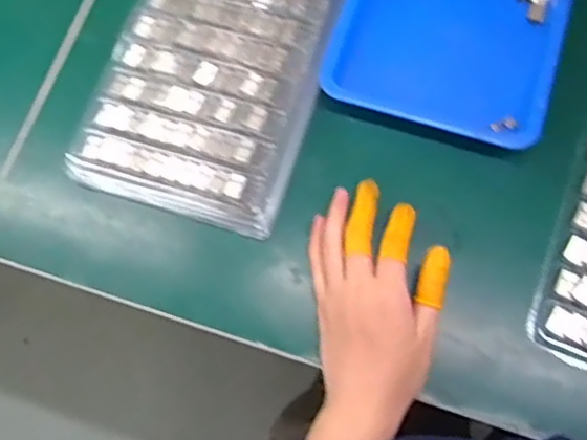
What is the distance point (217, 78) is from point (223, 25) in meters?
0.049

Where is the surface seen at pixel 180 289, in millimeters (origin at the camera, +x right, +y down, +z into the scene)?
(-156, 96, 914)

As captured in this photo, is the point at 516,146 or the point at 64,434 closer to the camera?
the point at 516,146

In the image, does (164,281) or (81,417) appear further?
(81,417)

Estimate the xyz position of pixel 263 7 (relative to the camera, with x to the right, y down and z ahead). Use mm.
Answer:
(-25, -175, 534)

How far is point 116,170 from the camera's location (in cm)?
49.6

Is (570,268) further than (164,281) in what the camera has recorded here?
No

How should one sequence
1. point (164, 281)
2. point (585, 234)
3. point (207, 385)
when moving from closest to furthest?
point (585, 234)
point (164, 281)
point (207, 385)

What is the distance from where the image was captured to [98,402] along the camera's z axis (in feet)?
4.038

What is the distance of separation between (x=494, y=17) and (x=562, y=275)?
0.735ft

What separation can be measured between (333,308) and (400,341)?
52mm

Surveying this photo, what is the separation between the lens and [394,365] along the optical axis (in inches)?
16.87

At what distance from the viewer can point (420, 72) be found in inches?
21.20

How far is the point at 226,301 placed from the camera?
89.6cm

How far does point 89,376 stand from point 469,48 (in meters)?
0.961

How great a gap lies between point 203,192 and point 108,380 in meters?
0.848

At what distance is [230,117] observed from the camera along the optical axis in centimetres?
50.7

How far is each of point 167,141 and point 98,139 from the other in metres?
0.054

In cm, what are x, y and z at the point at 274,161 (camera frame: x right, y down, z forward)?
(-1.5, -4.4, 49.7)

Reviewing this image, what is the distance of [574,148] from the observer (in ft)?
1.659

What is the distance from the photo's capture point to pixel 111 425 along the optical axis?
48.36 inches

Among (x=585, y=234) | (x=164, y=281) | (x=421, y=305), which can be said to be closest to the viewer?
(x=421, y=305)

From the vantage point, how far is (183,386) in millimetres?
1191
